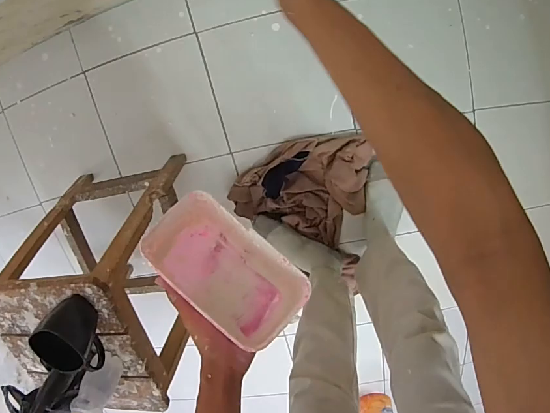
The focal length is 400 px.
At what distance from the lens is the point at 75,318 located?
49.3 cm

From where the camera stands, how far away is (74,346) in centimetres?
45.3

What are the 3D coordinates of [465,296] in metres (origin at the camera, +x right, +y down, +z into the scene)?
(0.122, 0.055, 0.230)

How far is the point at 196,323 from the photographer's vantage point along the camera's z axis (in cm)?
44.5

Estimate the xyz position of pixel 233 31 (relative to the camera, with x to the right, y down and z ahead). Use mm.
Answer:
(-88, -392, 835)

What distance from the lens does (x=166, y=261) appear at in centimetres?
50.0

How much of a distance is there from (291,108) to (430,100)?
672 millimetres

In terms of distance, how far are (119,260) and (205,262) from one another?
0.596 ft

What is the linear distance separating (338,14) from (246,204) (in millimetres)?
730

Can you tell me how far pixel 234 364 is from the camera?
451 millimetres

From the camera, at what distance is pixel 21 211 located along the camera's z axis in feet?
3.56

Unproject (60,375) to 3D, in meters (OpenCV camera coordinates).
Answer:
(-0.311, 0.243, 0.484)

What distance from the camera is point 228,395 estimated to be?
438 mm

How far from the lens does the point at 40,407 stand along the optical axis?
44.0 cm

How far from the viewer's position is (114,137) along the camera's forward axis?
0.96m
